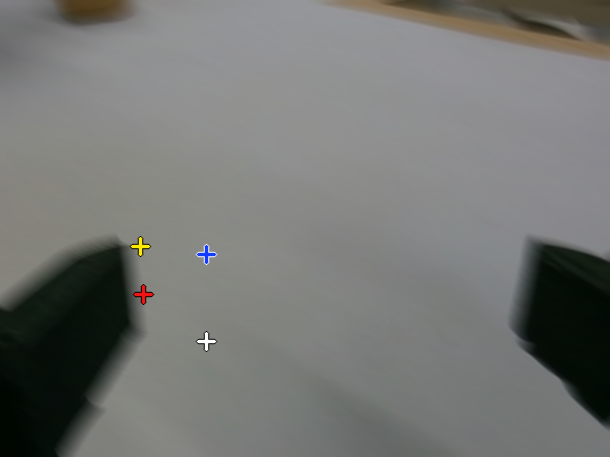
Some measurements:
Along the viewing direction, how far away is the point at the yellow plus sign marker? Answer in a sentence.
The depth is 19.4cm.
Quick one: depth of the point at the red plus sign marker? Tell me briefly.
Approximately 17.5cm.
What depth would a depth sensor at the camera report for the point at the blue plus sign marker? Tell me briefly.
Roughly 19.0cm.
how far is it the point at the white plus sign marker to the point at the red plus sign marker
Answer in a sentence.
I get 3.8cm.
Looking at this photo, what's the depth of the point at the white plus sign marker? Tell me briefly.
Close to 16.0cm.
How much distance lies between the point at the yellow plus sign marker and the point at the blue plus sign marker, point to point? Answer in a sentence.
It's about 3.3cm.
